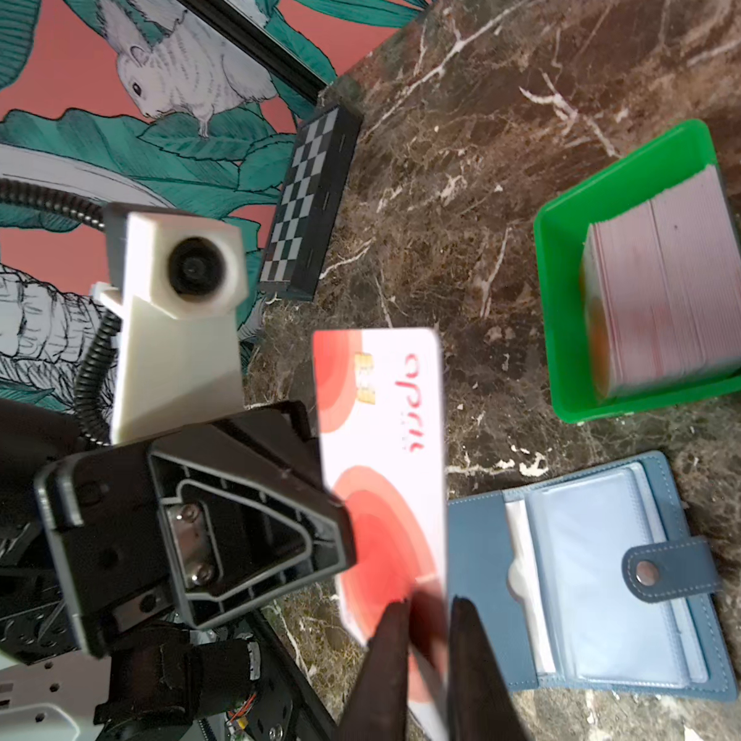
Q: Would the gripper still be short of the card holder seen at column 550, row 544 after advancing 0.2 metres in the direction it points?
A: no
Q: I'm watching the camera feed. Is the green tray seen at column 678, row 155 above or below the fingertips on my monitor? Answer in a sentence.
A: The green tray seen at column 678, row 155 appears above the fingertips in the picture.
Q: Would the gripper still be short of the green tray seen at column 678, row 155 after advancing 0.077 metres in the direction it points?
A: yes
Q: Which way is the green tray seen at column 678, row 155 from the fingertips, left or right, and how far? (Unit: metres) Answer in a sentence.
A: The lateral shift required before the jaws line up with the green tray seen at column 678, row 155 is 0.132 metres to the right.
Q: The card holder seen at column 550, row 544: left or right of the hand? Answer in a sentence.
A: Relative to my fingers, the card holder seen at column 550, row 544 is on my right.
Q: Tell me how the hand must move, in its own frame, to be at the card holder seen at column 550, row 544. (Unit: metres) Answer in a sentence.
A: Go 0.075 metres to the right, 0.106 metres down and 0.122 metres forward.
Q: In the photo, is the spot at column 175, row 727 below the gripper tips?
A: Yes.
